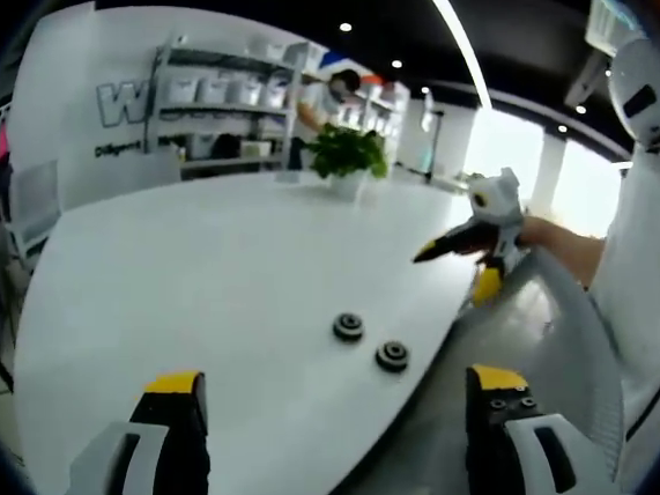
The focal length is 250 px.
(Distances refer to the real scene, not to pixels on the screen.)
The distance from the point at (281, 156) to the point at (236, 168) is 21.4 inches.
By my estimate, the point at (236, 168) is 103.0 inches from the camera.
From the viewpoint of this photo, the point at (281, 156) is 104.3 inches away.
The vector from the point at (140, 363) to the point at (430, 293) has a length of 19.2 inches.
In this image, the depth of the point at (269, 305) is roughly 13.8 inches.
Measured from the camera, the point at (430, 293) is 17.5 inches away.
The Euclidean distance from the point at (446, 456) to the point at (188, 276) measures 17.9 inches.
